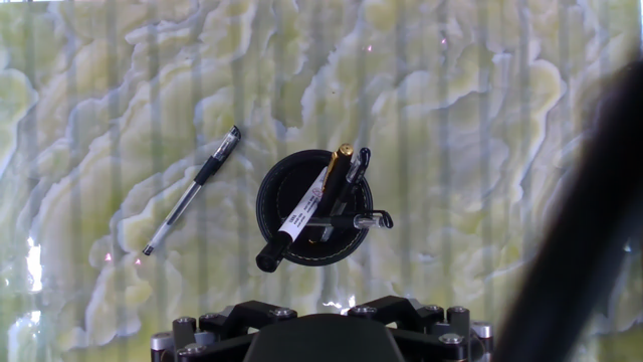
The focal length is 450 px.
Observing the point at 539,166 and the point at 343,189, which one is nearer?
the point at 343,189

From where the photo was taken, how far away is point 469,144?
17.51 inches

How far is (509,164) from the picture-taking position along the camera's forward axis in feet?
1.462

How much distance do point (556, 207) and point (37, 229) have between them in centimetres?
50.5

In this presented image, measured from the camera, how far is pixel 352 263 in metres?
0.446

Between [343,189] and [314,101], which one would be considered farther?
[314,101]

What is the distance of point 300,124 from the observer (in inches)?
17.40

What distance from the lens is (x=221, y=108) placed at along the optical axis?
440mm

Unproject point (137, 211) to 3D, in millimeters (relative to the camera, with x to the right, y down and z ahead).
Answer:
(-183, 24, 441)

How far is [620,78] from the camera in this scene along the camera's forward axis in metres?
0.446

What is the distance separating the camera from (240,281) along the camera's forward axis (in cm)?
44.5

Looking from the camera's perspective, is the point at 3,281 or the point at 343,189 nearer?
the point at 343,189

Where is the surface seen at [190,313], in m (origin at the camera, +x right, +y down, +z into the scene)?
(-0.132, 0.123, 0.444)

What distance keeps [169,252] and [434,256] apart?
0.259 m

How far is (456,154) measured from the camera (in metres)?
0.445

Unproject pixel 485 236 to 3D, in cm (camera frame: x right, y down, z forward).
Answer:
(15.7, 4.9, 44.7)

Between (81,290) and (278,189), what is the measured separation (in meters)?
0.220

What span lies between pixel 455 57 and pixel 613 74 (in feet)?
0.513

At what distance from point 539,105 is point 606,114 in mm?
67

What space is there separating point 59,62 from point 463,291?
17.70 inches

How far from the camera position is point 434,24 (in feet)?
1.449
